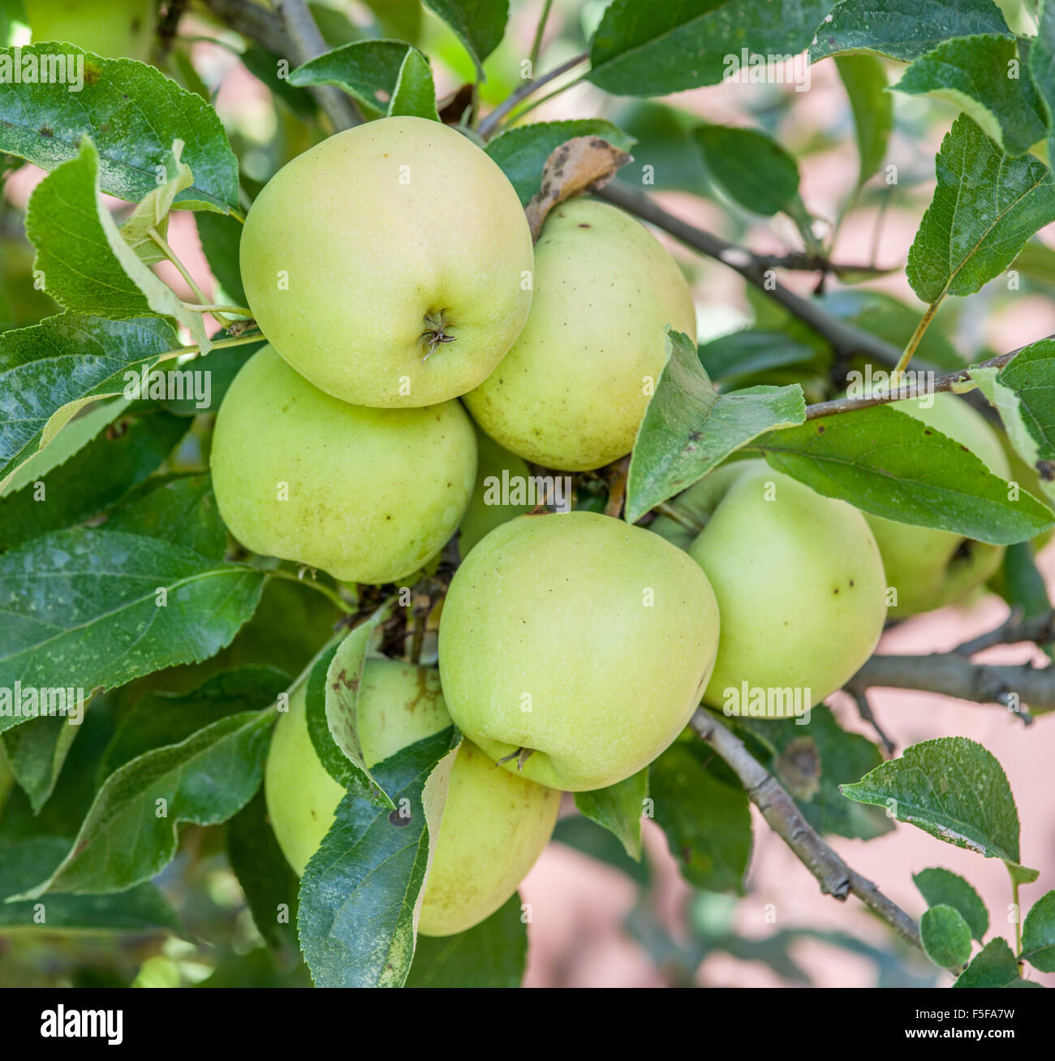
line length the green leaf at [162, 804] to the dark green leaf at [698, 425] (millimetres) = 187
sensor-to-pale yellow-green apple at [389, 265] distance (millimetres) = 377
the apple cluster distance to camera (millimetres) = 394
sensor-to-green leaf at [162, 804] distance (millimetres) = 449
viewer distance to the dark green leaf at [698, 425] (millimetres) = 360
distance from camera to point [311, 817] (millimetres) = 435
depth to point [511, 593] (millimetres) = 396
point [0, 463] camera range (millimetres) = 381
